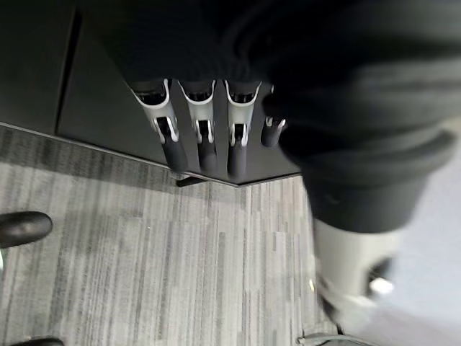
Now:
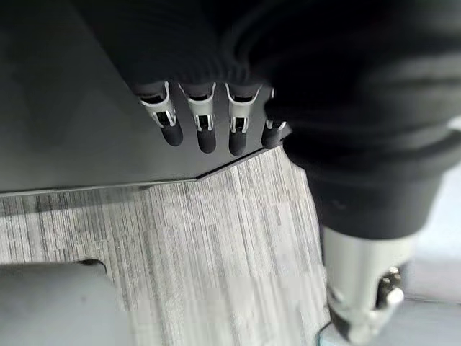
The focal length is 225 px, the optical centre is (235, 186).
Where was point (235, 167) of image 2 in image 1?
[249, 189]
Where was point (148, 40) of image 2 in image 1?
on the gripper
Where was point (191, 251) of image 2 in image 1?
[201, 250]
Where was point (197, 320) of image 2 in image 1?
[192, 314]
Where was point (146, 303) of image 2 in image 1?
[157, 283]
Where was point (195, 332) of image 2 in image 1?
[187, 325]
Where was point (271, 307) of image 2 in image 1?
[254, 324]
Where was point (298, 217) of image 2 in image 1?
[291, 248]
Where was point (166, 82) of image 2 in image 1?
on the gripper
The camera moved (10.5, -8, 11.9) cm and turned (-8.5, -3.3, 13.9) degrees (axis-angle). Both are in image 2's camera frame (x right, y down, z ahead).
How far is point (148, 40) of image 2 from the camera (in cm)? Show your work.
Match in image 1: it moves with the camera, so can't triangulate
Estimated depth ~ 6.7 cm
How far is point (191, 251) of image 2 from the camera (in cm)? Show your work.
Match in image 1: (201, 250)
Lens distortion: small
Without the rotation = (201, 250) rotated by (8.5, 3.3, -13.9) degrees = (227, 220)
Parallax in x = 227 - 191 = 36 px
Pixels from centre = 227 - 235 = -8 px
Depth = (focal length * move right - pixels from centre * move ahead) / parallax = (225 * 10.5 - (-8) * 11.9) / 36 = (2362.5 - (-95.2)) / 36 = 2457.7 / 36 = 68.3 cm
